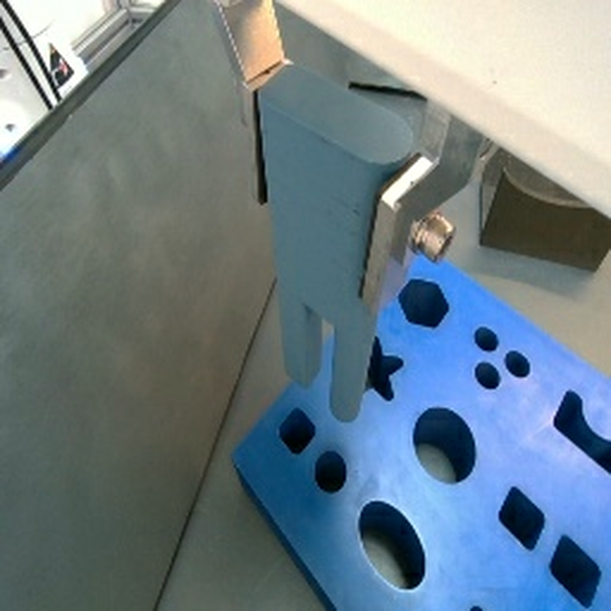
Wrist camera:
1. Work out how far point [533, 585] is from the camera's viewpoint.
220 millimetres
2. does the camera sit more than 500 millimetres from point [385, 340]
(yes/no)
no
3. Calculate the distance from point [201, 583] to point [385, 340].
199 millimetres
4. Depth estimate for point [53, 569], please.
229 millimetres
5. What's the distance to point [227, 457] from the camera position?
322 millimetres
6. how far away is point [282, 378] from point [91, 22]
869 millimetres
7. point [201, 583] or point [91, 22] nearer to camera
point [201, 583]
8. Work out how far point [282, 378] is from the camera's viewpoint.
355 millimetres
